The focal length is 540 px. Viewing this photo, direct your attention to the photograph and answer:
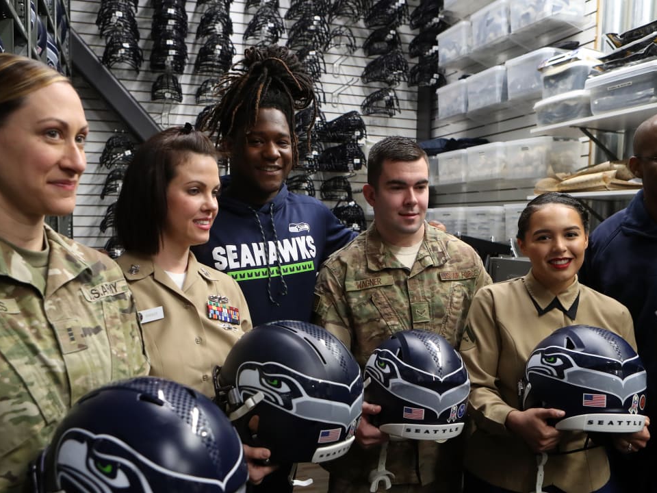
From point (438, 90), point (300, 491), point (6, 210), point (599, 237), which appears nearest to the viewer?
point (6, 210)

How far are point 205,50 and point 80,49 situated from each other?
1.28 metres

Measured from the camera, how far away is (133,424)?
3.42 ft

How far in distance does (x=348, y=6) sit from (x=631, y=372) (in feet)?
17.9

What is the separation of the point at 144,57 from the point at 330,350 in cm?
522

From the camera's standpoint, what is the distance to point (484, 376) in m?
1.97

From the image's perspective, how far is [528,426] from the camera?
1.72 meters

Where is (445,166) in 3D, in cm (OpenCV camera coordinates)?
(119, -82, 559)

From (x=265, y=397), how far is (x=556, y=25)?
4.34 metres

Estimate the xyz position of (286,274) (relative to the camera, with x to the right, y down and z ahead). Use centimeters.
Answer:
(-18, 12, 228)

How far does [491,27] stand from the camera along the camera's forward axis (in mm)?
4969

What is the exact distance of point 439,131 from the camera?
666cm

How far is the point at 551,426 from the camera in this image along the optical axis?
1.72 metres

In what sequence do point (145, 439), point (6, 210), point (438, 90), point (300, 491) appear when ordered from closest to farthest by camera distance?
1. point (145, 439)
2. point (6, 210)
3. point (300, 491)
4. point (438, 90)

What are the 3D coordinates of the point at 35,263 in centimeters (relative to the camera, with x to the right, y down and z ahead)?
(-71, 4, 130)

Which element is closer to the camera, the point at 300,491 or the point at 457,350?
the point at 457,350

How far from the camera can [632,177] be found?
349 cm

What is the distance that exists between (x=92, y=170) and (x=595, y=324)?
5280mm

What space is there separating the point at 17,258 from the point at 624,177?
3492 mm

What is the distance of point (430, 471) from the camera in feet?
6.72

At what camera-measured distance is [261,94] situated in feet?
7.55

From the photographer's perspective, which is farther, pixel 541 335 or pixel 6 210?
pixel 541 335

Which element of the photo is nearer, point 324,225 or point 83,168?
point 83,168
